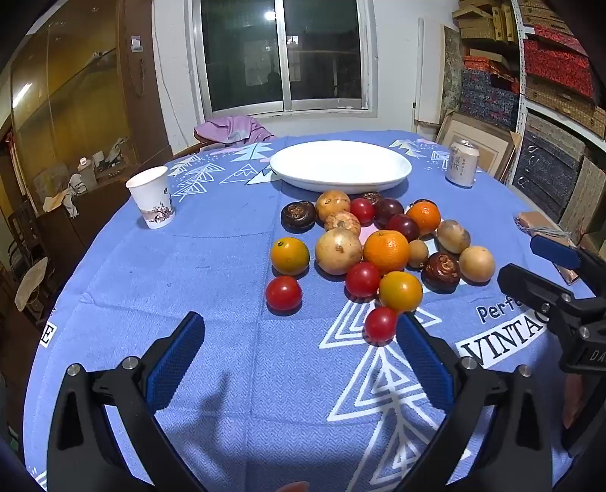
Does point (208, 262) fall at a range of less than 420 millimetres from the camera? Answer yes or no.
yes
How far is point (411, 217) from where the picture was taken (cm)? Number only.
25.3
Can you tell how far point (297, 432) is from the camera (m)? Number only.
0.117
